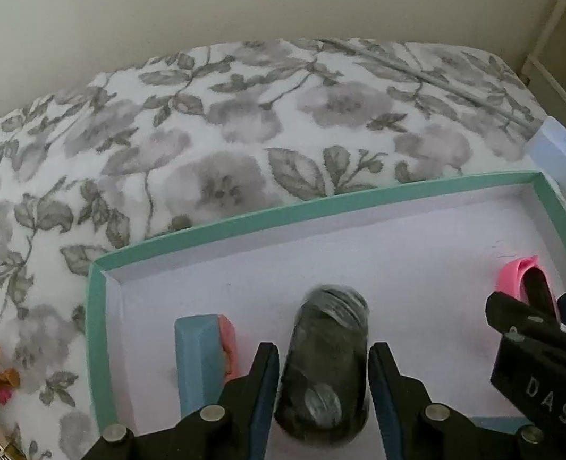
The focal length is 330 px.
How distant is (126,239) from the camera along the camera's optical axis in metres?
0.190

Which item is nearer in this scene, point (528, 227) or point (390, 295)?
point (390, 295)

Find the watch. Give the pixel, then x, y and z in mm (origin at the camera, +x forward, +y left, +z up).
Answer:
(516, 276), at (139, -123, -22)

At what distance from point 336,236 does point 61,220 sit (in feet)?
0.634

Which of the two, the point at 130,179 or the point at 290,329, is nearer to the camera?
the point at 290,329

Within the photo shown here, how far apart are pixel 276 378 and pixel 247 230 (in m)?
0.082

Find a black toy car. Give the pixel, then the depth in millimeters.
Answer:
[322,366], 98 millimeters

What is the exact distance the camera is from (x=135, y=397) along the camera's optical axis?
0.465 ft

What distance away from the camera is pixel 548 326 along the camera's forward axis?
0.278ft

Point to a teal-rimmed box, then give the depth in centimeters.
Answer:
[322,207], 16.8 centimeters

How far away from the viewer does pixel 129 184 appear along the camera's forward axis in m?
0.204

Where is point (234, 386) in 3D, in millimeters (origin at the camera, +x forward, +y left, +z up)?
(94, 16, -48)

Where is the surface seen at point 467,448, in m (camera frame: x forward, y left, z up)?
(0.054, -0.042, -0.050)

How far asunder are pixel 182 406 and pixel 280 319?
0.225 ft

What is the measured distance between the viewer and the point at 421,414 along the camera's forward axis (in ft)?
0.227

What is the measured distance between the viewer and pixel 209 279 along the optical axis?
17.2 cm

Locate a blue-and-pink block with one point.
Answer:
(202,356)

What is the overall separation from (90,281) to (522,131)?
14.30 inches

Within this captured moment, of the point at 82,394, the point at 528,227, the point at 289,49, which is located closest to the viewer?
the point at 82,394

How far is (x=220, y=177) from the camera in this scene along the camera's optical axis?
0.667 feet

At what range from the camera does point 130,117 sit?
0.823ft
